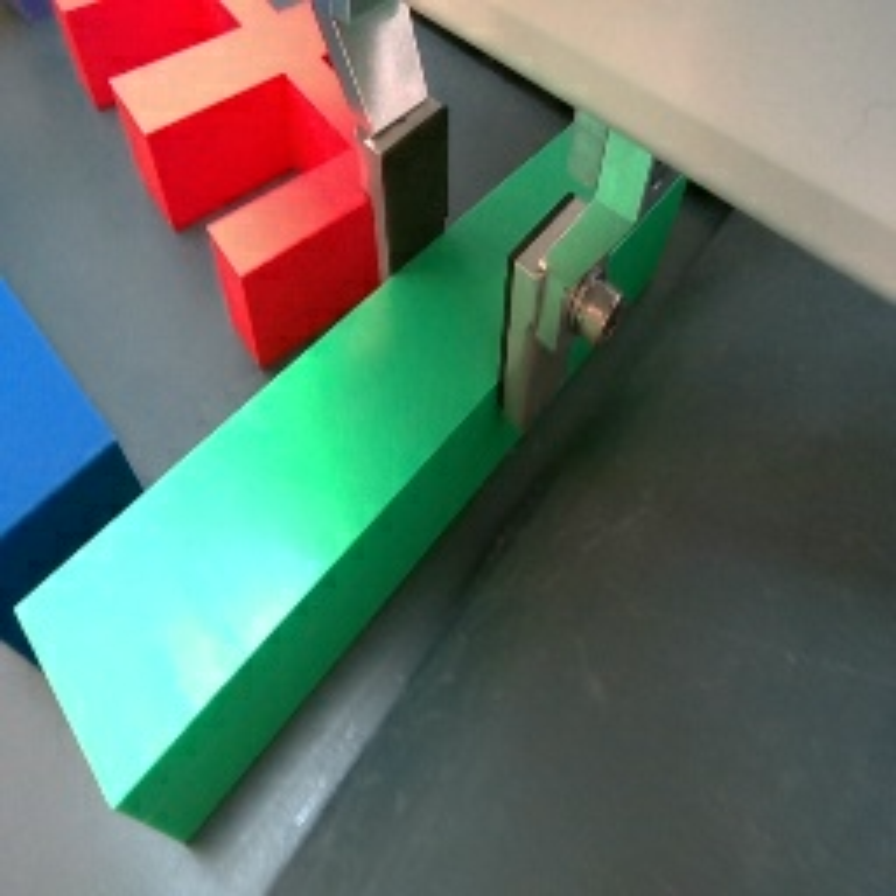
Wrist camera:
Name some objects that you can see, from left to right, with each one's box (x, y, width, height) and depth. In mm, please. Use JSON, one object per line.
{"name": "blue block", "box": [0, 280, 140, 378], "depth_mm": 116}
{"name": "red E-shaped block", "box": [77, 0, 301, 364], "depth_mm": 191}

